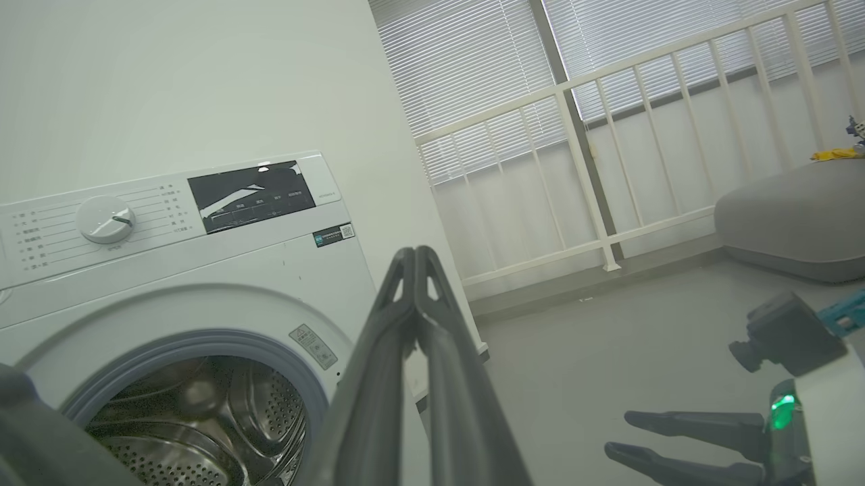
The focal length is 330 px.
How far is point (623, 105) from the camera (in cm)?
174.7
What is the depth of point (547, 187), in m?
1.898
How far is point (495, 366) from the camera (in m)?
1.367
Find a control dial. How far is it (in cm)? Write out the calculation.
Location: (104, 219)
Edge pixels: (105, 195), (105, 244)
Apparent size = 244 − 195 = 49 px
Actual size ≈ 5.9 cm
Depth = focal length × actual size / apparent size = 330 × 5.9 / 49 = 39.7 cm
